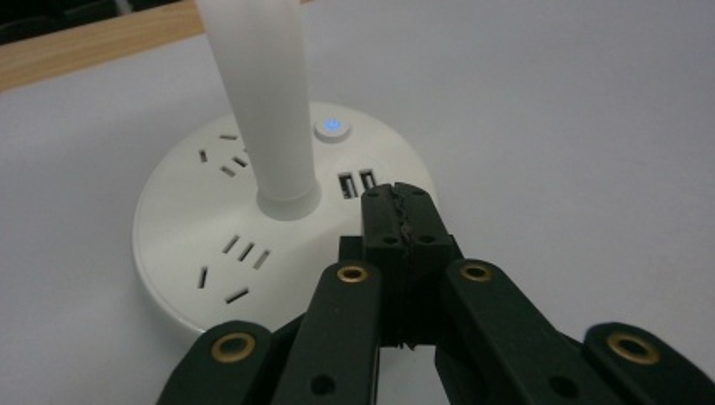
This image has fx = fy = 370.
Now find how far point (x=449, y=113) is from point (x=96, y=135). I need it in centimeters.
Close to 20 centimeters.
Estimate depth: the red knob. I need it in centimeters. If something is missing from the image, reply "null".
null
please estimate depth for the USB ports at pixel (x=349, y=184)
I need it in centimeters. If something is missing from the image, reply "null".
About 15 centimeters from the camera.
